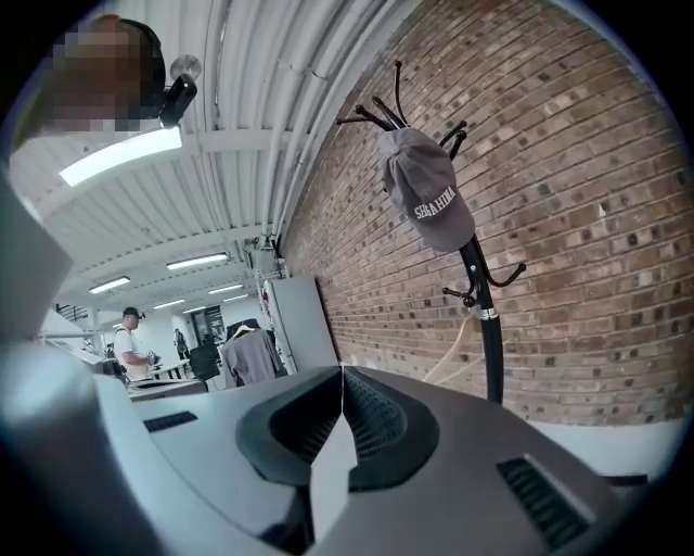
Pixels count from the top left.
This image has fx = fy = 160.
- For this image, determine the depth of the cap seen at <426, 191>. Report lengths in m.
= 0.253
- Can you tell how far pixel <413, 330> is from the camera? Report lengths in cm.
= 94.6
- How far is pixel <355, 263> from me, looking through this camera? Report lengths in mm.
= 1329
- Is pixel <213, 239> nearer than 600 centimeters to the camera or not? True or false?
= true
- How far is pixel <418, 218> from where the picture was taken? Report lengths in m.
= 0.303
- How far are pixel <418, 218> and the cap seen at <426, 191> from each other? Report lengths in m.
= 0.060
